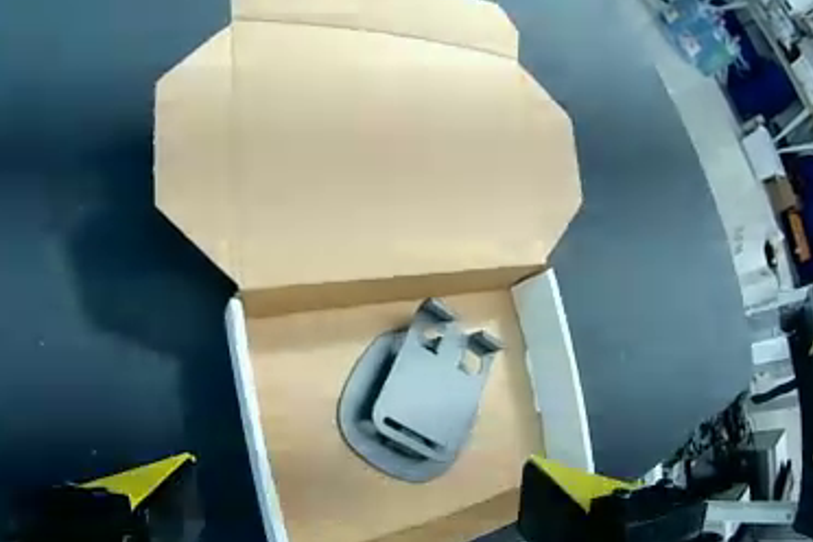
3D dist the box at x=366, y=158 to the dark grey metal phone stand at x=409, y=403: 0.129 m
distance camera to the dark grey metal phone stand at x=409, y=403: 0.241 m
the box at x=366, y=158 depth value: 0.225 m
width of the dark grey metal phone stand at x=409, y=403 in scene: 0.074 m
